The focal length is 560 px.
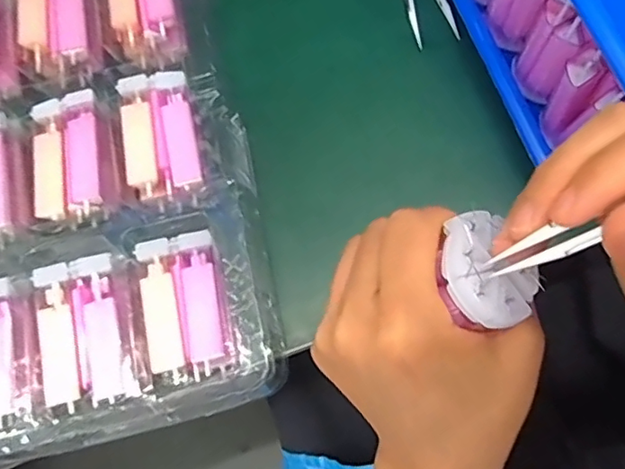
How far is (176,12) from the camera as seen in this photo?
0.344 meters

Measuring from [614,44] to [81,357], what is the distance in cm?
29.7

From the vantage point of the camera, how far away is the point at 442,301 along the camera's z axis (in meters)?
0.192

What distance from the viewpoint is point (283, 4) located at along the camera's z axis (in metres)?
0.375

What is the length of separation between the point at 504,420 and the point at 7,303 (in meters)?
0.252

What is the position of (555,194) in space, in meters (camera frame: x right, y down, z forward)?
(0.074, -0.012, 0.163)

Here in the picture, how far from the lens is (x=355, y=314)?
200 millimetres

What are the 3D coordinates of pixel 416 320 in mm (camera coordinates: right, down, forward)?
(35, 28, 184)

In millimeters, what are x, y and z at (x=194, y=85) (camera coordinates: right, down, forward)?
(-67, -88, 328)

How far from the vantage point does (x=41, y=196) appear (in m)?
0.327

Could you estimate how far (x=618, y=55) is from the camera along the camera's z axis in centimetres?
23.0

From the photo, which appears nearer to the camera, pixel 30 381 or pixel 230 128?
pixel 30 381

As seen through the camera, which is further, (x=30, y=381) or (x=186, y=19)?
(x=186, y=19)

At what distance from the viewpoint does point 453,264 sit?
187 mm

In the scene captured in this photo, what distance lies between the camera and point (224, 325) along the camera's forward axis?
292mm

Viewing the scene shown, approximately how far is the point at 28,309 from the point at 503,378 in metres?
0.239

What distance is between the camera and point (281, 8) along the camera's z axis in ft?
1.226

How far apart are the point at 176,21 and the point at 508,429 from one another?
292 mm

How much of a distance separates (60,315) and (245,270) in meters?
0.096

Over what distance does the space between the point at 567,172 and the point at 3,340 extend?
0.282 meters
